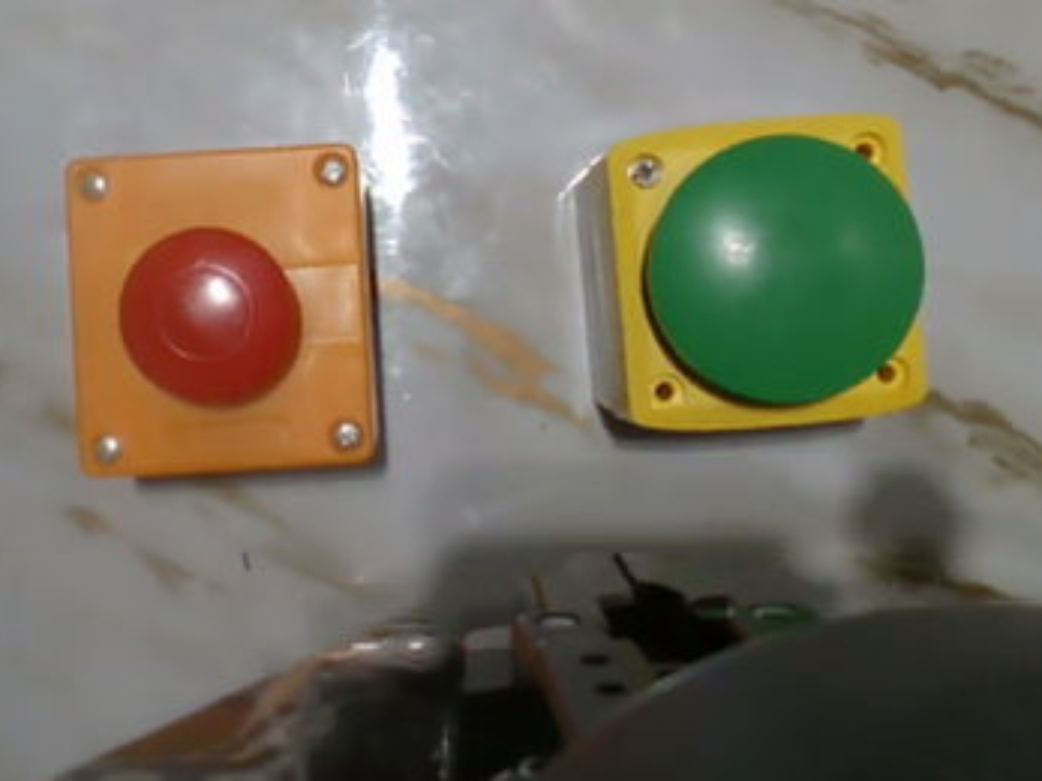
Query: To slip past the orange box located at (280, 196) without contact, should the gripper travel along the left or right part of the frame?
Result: right
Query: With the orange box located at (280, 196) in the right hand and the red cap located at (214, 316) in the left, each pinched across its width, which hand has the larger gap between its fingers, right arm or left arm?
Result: right arm
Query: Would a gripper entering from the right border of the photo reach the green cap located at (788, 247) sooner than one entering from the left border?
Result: yes
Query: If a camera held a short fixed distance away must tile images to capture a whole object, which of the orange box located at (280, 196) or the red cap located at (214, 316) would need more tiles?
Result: the orange box
